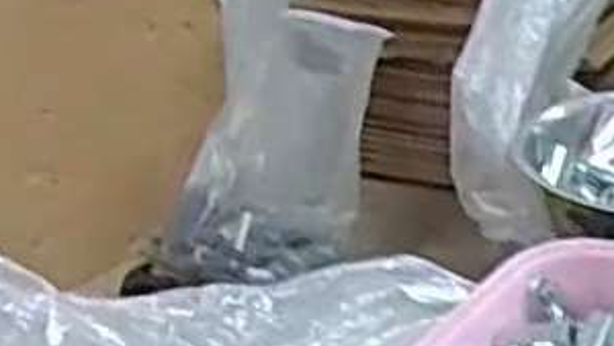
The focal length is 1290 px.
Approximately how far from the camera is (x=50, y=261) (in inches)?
46.13

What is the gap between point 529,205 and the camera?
1.026 m

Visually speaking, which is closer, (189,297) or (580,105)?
(189,297)

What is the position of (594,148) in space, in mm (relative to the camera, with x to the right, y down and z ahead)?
(239, -20, 1067)

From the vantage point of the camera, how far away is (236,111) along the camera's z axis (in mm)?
1221

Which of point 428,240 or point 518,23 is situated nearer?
point 518,23

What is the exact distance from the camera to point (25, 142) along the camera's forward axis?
1147 millimetres

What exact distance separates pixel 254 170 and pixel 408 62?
10.39 inches

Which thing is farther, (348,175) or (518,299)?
(348,175)

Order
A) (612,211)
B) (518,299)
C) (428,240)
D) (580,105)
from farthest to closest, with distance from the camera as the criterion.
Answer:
(428,240)
(580,105)
(612,211)
(518,299)

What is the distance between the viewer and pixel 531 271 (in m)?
0.753

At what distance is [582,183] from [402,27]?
410 millimetres

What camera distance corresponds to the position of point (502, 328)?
739mm

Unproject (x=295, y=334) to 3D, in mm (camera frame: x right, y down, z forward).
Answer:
(-7, 98, 793)

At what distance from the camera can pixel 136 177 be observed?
124.3cm

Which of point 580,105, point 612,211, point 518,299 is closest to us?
point 518,299

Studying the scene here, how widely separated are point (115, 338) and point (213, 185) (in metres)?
0.484

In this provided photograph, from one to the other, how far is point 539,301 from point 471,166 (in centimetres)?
31.5

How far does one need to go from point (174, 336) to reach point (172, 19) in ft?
1.898

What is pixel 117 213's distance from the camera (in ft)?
4.035

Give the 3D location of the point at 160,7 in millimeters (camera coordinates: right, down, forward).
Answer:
(-142, -161, 1257)

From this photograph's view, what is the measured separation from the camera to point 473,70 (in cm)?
104.6

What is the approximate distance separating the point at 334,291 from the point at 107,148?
44.0cm
